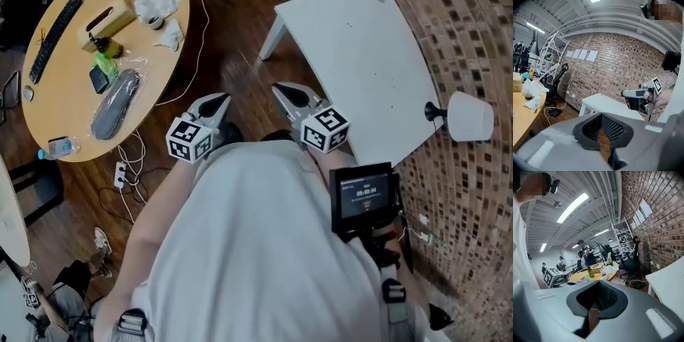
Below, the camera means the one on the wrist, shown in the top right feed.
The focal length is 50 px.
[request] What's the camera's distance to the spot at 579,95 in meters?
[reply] about 1.218 m
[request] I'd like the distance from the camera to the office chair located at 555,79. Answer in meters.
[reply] about 0.919 m
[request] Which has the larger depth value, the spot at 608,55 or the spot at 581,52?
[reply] the spot at 581,52
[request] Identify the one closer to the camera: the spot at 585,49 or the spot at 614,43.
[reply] the spot at 614,43
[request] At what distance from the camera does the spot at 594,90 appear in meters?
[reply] about 1.104 m
